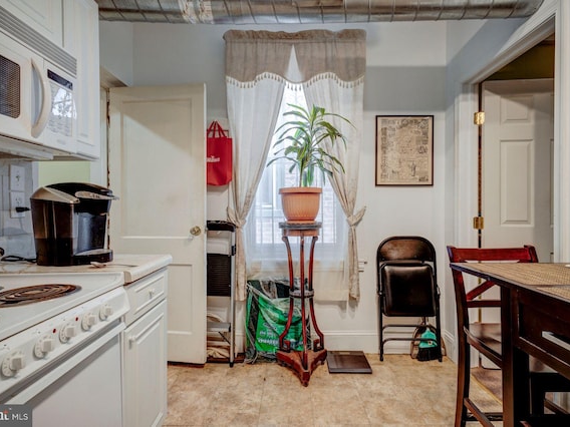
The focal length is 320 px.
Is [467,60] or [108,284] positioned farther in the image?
[467,60]

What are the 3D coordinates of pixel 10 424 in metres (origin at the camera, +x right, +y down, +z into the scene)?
(-0.61, 0.47, 0.72)

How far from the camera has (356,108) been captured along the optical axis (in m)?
2.60

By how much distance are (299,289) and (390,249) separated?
0.83 metres

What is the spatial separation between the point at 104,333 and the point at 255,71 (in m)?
2.19

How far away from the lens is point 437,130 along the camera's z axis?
2.69m

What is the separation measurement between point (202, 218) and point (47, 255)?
43.6 inches

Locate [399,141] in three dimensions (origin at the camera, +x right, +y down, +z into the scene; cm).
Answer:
(95, -59, 267)

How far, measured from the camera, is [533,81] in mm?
2365

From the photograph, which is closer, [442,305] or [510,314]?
[510,314]

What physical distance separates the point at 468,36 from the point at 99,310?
2847 millimetres

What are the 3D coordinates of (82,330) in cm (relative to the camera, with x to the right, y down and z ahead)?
(-61, 35, 96)

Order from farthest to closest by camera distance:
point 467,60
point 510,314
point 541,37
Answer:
point 467,60, point 541,37, point 510,314

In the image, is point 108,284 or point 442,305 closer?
point 108,284

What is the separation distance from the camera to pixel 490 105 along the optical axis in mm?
2413

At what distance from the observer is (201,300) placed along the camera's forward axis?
2.43 metres

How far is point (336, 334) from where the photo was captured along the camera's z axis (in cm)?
268

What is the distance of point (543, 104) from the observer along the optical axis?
2.36 meters

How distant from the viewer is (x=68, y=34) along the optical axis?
56.7 inches

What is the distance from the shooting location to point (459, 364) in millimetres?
1676

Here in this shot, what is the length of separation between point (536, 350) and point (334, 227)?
1.73m

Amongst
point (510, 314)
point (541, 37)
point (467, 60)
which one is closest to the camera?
point (510, 314)

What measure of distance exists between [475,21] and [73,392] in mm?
3038
